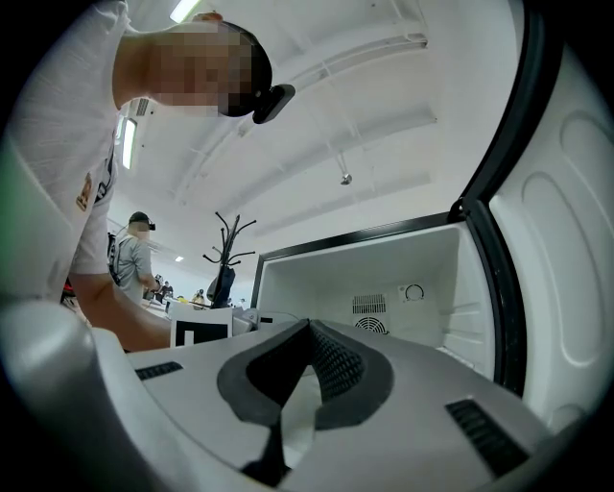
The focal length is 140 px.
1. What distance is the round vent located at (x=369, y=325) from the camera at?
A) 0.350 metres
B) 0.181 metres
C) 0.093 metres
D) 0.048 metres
A
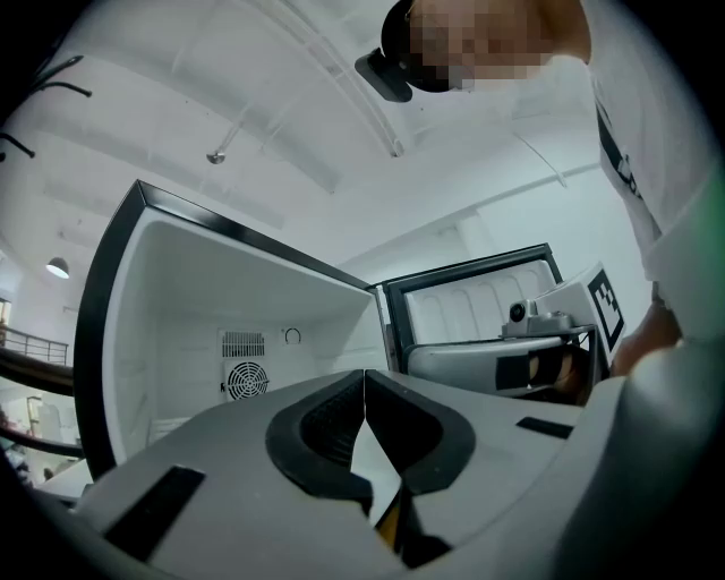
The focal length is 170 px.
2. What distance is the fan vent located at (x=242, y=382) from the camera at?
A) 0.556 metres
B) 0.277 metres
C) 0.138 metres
B
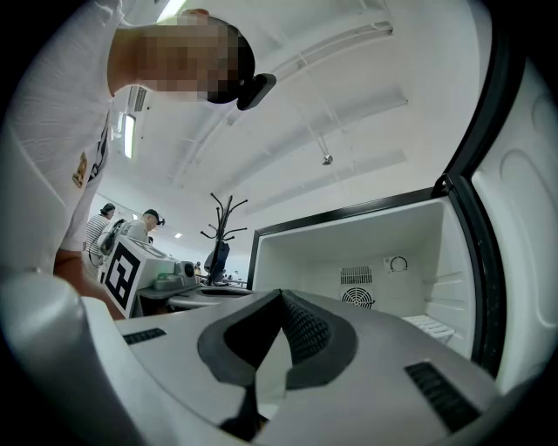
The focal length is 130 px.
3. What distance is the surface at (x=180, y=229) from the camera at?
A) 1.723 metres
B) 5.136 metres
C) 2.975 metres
B
